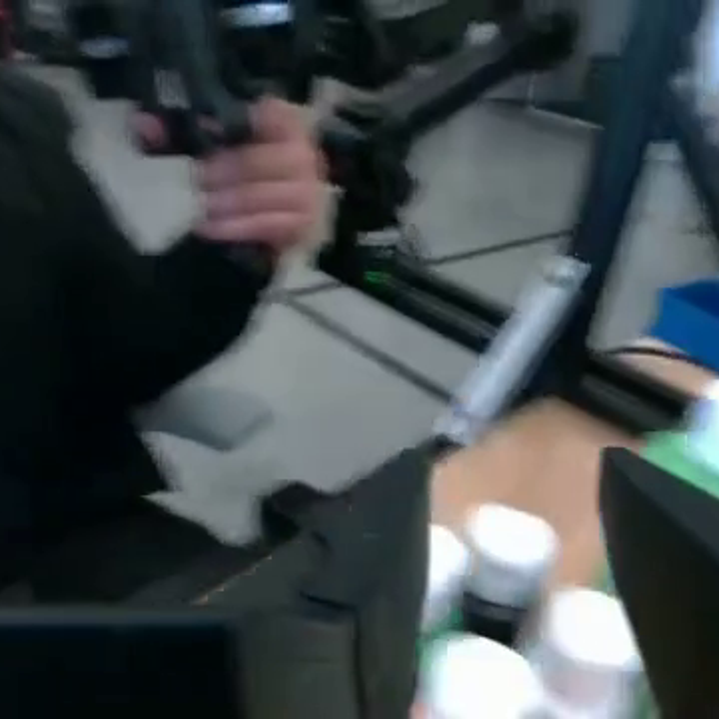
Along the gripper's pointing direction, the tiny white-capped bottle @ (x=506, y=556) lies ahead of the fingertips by 7.7 centimetres.
